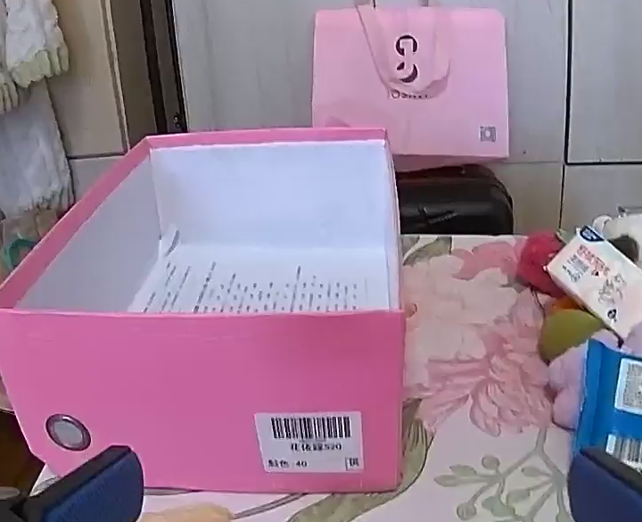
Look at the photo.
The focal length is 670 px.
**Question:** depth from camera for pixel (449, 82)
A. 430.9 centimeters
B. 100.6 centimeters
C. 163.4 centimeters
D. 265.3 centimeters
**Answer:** B.

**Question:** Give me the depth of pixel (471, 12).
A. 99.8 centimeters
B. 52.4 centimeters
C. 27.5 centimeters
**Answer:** A.

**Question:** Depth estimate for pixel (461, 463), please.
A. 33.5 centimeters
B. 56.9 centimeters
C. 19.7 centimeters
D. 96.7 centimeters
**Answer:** A.

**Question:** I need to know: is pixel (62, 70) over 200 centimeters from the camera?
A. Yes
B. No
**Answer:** B.

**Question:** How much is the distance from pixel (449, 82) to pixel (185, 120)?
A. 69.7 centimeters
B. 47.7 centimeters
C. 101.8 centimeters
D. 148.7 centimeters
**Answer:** B.

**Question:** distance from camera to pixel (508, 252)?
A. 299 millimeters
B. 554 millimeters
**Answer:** B.

